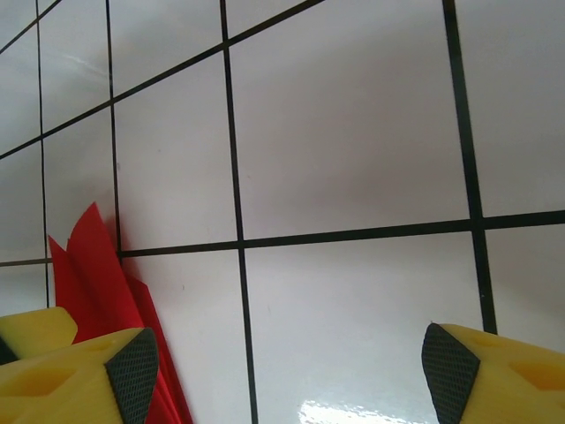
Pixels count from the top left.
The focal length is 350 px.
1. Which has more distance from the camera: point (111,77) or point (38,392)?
point (111,77)
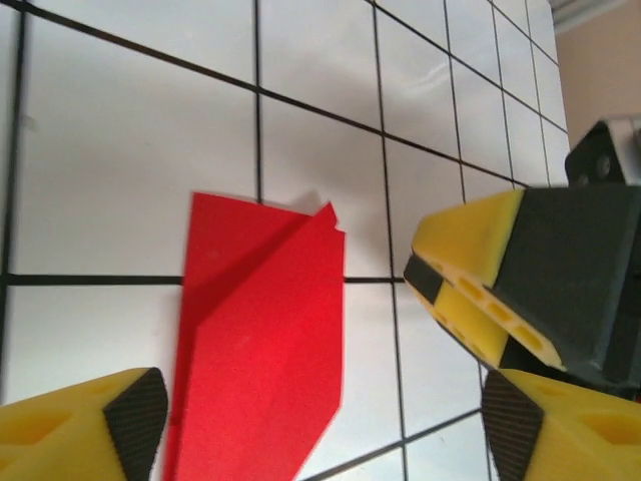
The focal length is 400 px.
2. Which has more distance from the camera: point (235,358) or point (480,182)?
point (480,182)
